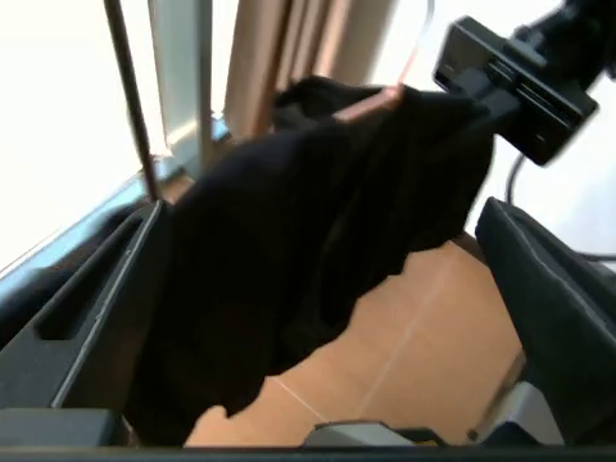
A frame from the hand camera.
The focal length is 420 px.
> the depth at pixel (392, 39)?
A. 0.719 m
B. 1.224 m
B
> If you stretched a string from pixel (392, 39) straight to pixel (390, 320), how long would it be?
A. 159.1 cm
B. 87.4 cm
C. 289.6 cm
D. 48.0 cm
B
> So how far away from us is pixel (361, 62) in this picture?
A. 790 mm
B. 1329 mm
B
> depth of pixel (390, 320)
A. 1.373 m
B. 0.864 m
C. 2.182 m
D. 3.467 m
A
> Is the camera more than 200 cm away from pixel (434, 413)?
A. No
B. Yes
A
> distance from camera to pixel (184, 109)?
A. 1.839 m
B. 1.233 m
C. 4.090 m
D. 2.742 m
B
